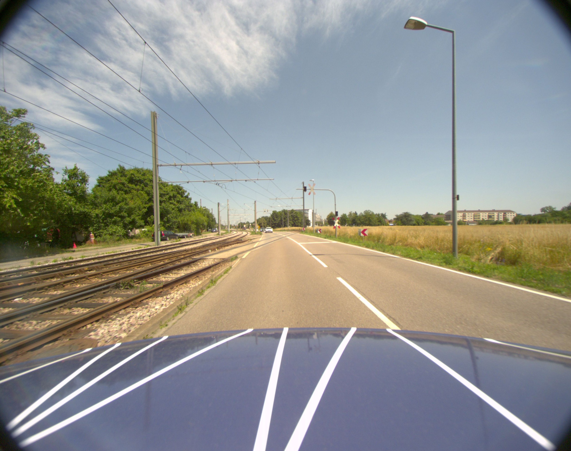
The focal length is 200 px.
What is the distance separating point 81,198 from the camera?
825 inches

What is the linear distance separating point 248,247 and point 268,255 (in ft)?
16.2

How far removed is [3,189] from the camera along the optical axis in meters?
12.3

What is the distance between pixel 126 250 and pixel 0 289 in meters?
13.2

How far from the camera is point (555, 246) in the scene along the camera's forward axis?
5440 millimetres

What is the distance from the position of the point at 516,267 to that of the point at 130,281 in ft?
40.7

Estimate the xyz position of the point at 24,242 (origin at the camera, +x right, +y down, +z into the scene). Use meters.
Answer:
(-18.14, 1.01, 13.86)

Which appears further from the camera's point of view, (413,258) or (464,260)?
(413,258)

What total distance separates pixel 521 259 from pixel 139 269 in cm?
1375

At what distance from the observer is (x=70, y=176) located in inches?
807

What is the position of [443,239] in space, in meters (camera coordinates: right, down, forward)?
(8.44, 0.61, 10.77)

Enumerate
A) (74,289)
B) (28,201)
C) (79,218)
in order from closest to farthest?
(74,289) < (28,201) < (79,218)

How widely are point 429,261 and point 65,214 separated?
29035mm

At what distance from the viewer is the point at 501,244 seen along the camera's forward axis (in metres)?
6.74

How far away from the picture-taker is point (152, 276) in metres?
6.86

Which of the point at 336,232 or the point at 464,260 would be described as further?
the point at 336,232

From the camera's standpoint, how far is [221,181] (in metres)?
18.3

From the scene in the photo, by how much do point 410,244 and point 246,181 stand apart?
13.7 meters

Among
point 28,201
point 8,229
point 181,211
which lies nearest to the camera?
point 8,229

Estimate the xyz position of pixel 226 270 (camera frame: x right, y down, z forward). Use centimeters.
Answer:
(-217, 155, 721)

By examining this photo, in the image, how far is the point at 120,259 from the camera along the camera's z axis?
1187 centimetres

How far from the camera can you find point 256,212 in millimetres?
45996

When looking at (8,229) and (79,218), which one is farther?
(79,218)
